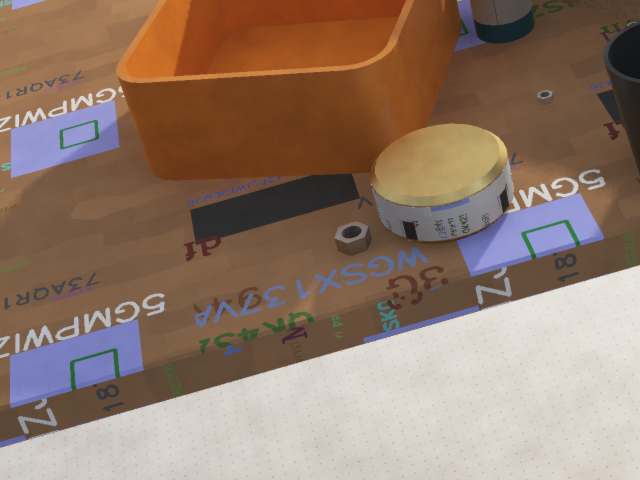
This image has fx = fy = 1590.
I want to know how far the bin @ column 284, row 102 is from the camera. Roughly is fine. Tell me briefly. Its depth is about 1016 mm.
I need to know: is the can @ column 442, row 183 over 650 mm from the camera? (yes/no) yes
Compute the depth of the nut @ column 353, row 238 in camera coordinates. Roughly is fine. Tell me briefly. 962 mm, roughly.
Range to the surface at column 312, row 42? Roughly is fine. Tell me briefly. I'd estimate 1187 mm.
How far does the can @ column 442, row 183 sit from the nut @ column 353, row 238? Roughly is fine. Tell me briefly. The distance is about 65 mm.
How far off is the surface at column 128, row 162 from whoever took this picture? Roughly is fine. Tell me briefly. Its depth is about 1115 mm.
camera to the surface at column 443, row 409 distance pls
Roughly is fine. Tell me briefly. That's 1753 mm.
